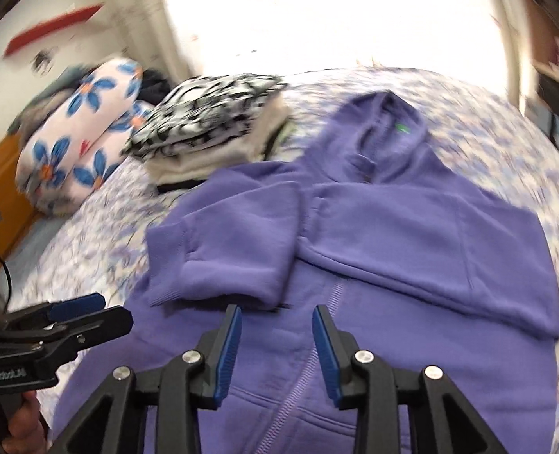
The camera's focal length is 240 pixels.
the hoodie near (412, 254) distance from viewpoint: 8in
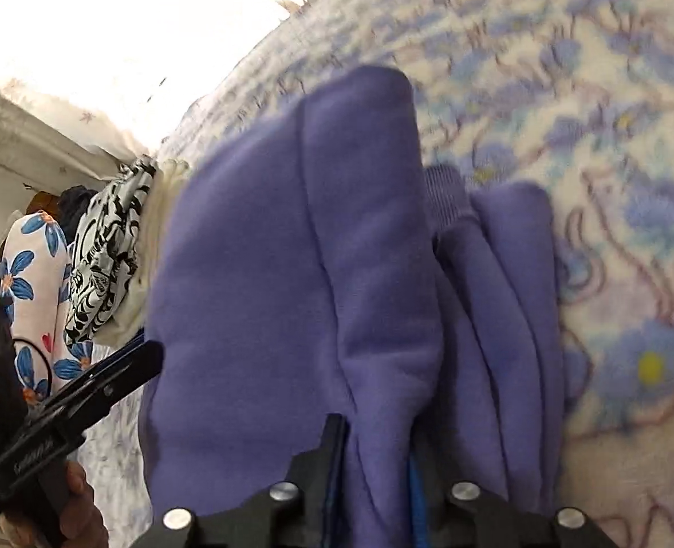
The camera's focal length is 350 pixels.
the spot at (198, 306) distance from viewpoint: 6in
